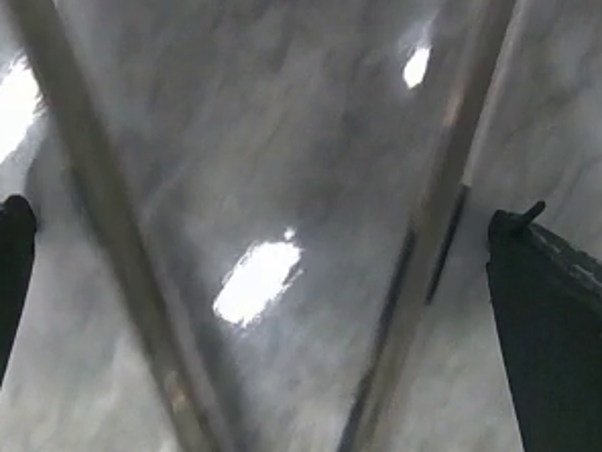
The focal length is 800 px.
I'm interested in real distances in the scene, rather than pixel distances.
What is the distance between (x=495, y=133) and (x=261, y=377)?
7.0cm

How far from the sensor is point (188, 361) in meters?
0.170

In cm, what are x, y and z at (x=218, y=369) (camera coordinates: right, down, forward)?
(-1.7, 2.9, 17.0)

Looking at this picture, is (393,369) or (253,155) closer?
(253,155)

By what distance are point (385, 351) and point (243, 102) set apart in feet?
0.198

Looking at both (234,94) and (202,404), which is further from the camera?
(202,404)

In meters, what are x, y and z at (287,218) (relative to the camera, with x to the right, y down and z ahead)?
(-0.003, -0.002, 0.154)

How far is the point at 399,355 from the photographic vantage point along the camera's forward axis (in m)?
0.168

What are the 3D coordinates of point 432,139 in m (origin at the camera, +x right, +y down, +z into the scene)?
(0.024, -0.016, 0.146)

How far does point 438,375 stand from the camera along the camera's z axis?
170mm

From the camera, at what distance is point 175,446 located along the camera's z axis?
0.180m

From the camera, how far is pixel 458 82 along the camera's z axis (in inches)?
5.55

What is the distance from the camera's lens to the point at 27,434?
17.9 cm

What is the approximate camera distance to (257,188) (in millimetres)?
151

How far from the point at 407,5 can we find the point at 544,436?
0.237ft

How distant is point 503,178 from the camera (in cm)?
14.9

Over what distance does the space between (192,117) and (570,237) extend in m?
0.076

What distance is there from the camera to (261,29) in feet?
0.451

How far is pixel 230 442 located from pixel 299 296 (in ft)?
0.132

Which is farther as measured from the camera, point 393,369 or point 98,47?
point 393,369

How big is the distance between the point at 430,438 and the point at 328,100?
79mm
